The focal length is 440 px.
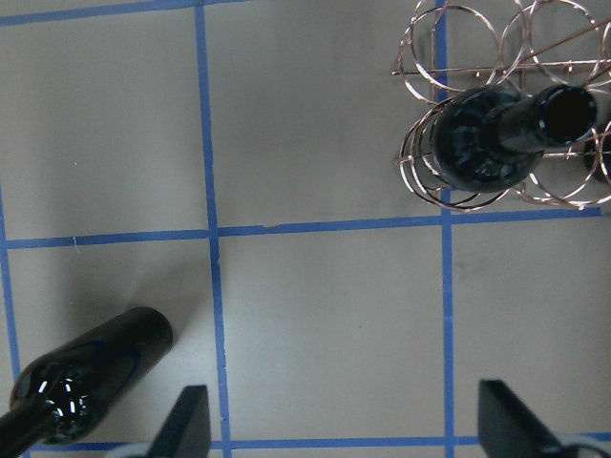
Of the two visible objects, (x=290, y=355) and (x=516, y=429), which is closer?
(x=516, y=429)

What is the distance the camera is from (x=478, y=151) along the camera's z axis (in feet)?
0.905

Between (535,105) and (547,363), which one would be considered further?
(547,363)

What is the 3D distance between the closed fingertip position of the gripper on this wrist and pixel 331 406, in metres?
0.351

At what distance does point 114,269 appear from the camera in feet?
1.600

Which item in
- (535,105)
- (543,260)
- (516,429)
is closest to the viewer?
(516,429)

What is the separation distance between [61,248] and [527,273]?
1.637ft

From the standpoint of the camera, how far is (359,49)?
446 millimetres

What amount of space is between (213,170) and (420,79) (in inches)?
9.11

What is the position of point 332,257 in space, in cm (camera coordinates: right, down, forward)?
(2.6, 3.0, 46.8)

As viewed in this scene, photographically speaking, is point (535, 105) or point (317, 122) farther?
point (317, 122)

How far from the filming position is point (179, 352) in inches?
19.34

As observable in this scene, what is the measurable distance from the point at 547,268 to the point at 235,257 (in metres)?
0.324

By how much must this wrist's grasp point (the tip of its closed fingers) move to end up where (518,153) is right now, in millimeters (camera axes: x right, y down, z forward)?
(114, -103, 105)

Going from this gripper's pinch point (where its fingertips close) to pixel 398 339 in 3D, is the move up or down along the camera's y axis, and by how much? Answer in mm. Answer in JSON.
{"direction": "down", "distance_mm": 59}

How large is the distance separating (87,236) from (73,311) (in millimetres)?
88

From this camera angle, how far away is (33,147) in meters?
0.480

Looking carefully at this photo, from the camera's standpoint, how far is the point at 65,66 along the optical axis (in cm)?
46.9

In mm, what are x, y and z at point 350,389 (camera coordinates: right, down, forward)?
(47, 174, 480)

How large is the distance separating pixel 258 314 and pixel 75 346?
0.588 ft

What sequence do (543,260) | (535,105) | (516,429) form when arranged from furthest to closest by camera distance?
1. (543,260)
2. (535,105)
3. (516,429)

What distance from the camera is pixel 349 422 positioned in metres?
0.484

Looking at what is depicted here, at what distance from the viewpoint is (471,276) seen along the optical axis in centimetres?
46.0

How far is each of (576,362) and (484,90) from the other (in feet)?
1.086

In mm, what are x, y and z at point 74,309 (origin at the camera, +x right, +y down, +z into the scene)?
(-260, 90, 496)

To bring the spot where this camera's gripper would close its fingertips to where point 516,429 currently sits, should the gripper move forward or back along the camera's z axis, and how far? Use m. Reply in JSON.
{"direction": "back", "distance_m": 0.042}

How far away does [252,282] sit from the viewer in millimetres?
477
